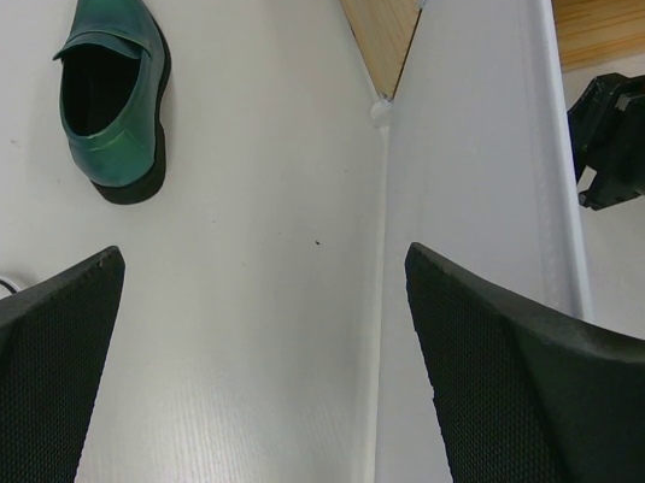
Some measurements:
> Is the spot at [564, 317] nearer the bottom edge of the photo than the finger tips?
Yes.
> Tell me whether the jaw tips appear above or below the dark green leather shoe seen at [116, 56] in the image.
Below.
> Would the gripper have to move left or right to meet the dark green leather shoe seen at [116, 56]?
Left.
